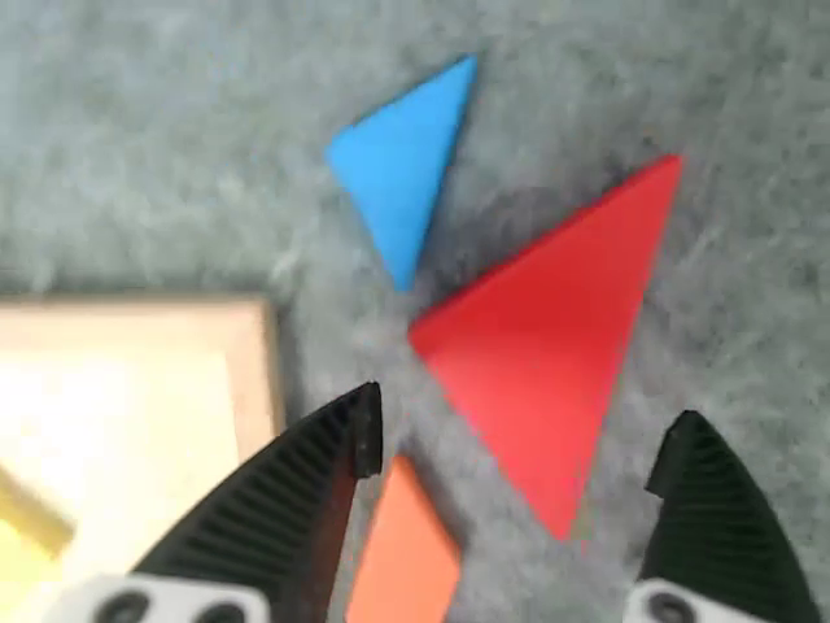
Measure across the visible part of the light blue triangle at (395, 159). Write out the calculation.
Real span ≈ 2.5 cm
Edge pixels: (332, 140), (443, 174)
Span in pixels = √((443 − 332)² + (174 − 140)²) = 116 px
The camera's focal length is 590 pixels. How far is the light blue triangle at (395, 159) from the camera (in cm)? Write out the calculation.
Distance = focal length × real span / span in pixels = 590 × 2.5 / 116 = 12.7 cm
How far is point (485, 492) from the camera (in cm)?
16.2
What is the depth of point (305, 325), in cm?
14.8
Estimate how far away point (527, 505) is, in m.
0.163
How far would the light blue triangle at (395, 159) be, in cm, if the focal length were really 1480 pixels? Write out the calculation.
Distance = focal length × real span / span in pixels = 1480 × 2.5 / 116 = 31.9 cm
